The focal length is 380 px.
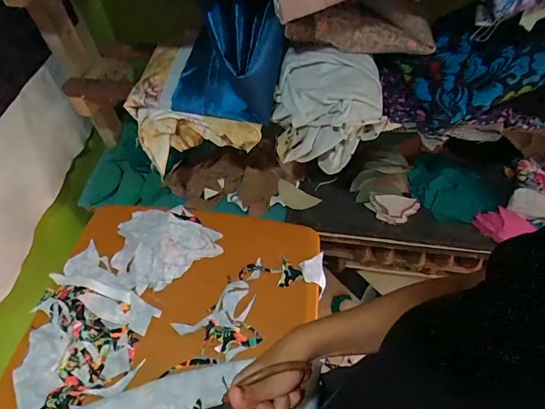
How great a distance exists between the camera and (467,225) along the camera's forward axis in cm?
84.8

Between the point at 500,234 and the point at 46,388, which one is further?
the point at 500,234

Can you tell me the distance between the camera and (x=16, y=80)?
0.766 meters

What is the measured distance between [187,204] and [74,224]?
36.3cm

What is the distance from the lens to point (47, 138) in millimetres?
891

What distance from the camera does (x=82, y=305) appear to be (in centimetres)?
64.1

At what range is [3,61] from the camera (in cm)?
72.3

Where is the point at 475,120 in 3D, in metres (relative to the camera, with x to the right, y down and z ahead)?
(0.340, -0.141, 0.638)

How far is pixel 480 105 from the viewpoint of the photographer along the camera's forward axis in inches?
23.93

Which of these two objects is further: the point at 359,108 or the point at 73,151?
the point at 73,151

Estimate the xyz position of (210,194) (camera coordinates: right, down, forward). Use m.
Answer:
(-0.147, -0.023, 0.900)

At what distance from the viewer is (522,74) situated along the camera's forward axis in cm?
59.7

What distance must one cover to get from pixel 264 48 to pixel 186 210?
0.351 meters

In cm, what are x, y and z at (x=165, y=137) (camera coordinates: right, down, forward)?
(-20.3, -12.8, 71.6)

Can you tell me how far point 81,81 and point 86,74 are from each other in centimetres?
10.6

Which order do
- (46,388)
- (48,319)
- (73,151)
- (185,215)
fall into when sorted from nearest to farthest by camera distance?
(46,388), (48,319), (185,215), (73,151)

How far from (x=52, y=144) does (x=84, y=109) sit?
0.528ft

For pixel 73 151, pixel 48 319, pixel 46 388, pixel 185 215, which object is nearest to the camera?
pixel 46 388

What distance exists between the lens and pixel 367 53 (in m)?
0.666

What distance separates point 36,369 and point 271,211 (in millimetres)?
534

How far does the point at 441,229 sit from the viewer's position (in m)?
0.845

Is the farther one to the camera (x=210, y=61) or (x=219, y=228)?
(x=219, y=228)

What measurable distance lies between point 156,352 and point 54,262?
50.6 cm
